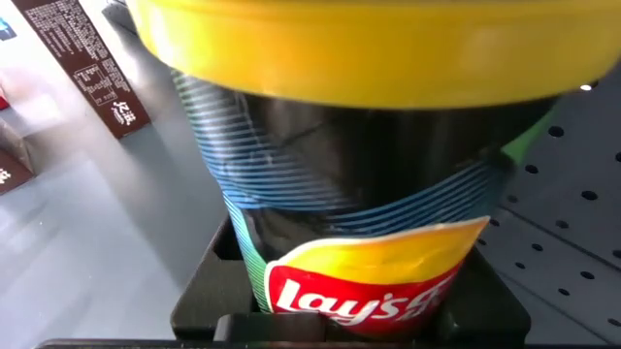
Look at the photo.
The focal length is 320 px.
The camera depth at point (51, 220) is 29.7 centimetres.
Along the camera's viewing axis, the shelf at (97, 213) is 29.7 centimetres out.
Measured point to point, the shelf at (97, 213) and the pegboard at (573, 213) are 35.8 centimetres apart.
